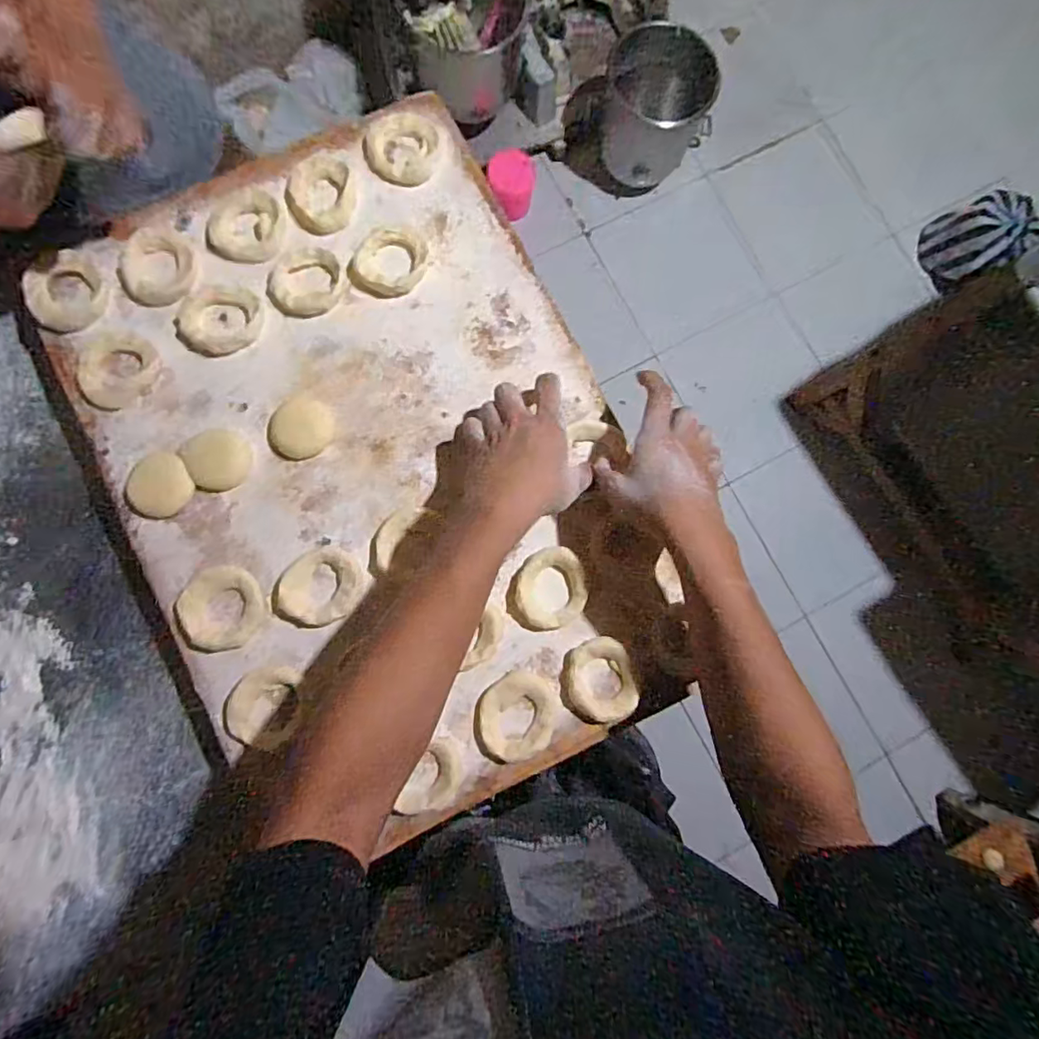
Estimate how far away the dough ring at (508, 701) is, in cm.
45.6
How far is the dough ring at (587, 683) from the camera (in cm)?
46.2
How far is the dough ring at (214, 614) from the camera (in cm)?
45.4
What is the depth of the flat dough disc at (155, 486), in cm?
46.9
